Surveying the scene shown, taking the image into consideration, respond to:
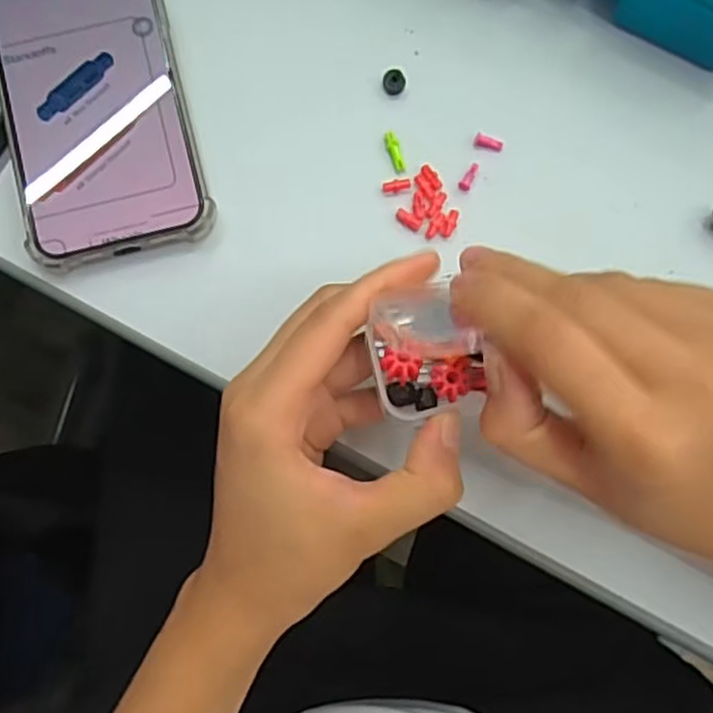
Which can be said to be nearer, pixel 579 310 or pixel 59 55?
pixel 579 310

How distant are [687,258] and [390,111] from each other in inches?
5.96

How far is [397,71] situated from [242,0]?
0.272ft

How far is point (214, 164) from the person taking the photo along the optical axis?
1.050 ft

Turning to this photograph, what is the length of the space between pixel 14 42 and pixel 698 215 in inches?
12.64

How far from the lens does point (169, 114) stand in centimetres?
31.5

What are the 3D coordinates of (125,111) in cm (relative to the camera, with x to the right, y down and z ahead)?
(-10.4, -11.0, 31.5)

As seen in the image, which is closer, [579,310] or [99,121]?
[579,310]

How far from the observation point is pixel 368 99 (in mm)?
327

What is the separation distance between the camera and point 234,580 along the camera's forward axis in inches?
9.94

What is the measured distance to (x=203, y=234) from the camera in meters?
0.31

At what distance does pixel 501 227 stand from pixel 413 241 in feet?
0.13

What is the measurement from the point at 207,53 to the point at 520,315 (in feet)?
0.70

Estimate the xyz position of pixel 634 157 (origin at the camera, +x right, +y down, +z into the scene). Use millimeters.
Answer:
(128, -92, 323)

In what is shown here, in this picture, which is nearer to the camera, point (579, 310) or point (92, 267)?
point (579, 310)

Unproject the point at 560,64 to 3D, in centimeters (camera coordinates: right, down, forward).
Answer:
(9.6, -13.7, 32.9)

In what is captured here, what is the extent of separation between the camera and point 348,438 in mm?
301

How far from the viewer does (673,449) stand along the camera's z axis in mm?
185

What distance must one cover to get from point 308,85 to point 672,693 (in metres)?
0.43

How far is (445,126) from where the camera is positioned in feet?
1.07

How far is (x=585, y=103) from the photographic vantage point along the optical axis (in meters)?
0.33
